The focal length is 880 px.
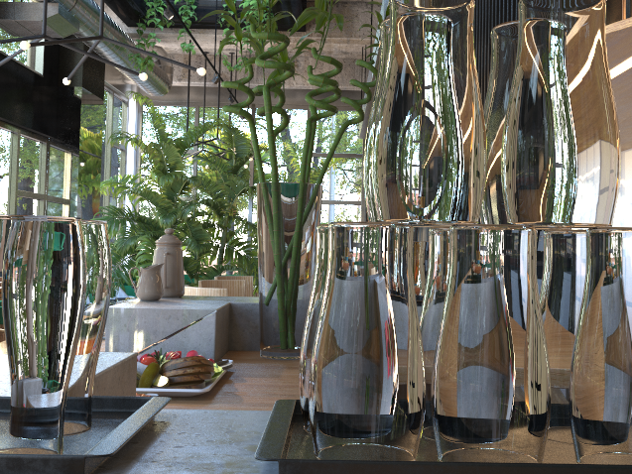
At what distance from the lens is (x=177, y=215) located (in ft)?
35.5

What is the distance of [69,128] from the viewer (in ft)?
36.0

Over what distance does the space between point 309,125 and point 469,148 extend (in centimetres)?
184

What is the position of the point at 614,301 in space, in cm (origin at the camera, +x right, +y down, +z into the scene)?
(25, 6, 74)

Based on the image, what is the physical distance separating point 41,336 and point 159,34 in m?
10.7

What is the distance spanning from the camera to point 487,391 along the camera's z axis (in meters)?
0.73

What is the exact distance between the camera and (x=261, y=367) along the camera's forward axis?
245 centimetres

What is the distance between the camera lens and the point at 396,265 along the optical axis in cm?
77

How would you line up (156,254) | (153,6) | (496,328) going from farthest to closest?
(153,6) > (156,254) > (496,328)

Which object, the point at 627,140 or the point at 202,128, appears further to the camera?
the point at 202,128

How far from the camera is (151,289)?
281cm

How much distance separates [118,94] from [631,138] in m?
10.8

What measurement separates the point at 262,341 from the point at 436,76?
1.94 m

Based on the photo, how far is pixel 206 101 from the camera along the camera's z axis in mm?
15114

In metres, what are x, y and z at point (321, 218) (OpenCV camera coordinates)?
(0.11, -0.32, 15.15)

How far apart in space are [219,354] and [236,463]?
6.08 ft

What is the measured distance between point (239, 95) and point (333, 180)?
2.18 m

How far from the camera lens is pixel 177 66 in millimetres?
14349

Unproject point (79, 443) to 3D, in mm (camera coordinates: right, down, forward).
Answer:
(-216, 189, 831)

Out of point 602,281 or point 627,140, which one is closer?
point 602,281

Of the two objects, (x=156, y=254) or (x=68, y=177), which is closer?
(x=156, y=254)

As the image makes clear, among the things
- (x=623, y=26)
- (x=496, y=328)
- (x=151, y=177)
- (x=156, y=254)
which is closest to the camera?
(x=496, y=328)

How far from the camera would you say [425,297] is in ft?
2.91
